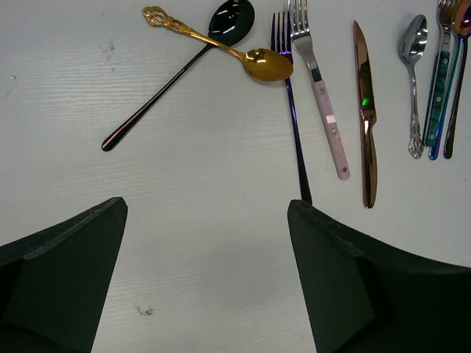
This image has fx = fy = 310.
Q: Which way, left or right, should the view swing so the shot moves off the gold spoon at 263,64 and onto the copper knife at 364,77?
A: right
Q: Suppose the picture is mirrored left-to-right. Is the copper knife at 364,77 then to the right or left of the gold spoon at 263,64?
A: left
